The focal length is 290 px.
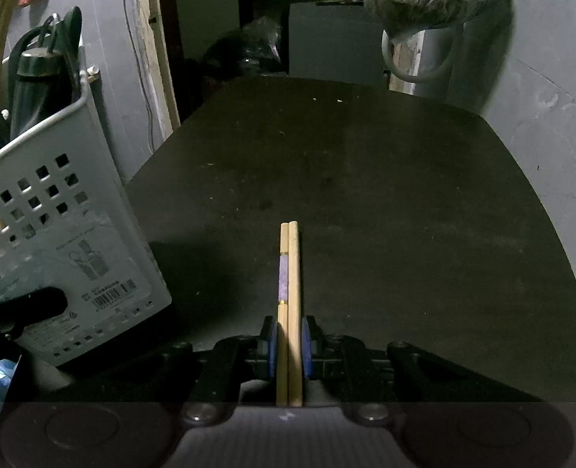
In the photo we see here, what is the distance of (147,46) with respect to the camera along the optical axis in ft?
2.229

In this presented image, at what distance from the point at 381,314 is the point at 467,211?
0.505 feet

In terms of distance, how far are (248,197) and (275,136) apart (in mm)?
115

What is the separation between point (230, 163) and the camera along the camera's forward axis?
0.293 m

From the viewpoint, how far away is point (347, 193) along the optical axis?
0.852 feet

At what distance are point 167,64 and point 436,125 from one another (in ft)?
2.651

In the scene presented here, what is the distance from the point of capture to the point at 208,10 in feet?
4.554

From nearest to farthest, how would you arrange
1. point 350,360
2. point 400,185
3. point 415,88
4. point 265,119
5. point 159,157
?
point 350,360, point 400,185, point 159,157, point 265,119, point 415,88

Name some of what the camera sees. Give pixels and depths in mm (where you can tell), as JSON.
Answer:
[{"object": "round dark table", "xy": [363, 171], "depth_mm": 284}, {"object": "hanging plastic bag", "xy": [431, 6]}]

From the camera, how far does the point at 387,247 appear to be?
8.53 inches

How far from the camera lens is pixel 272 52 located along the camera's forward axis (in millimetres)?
1455

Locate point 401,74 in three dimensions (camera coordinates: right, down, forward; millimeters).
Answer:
(259, -373, 569)

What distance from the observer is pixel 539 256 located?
21.0 cm

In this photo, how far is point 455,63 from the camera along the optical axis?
0.521 metres

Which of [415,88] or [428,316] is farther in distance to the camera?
[415,88]

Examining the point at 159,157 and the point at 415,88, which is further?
the point at 415,88

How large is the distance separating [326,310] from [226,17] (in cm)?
198.5

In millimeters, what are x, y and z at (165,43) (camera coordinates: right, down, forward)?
(-378, -603, 715)
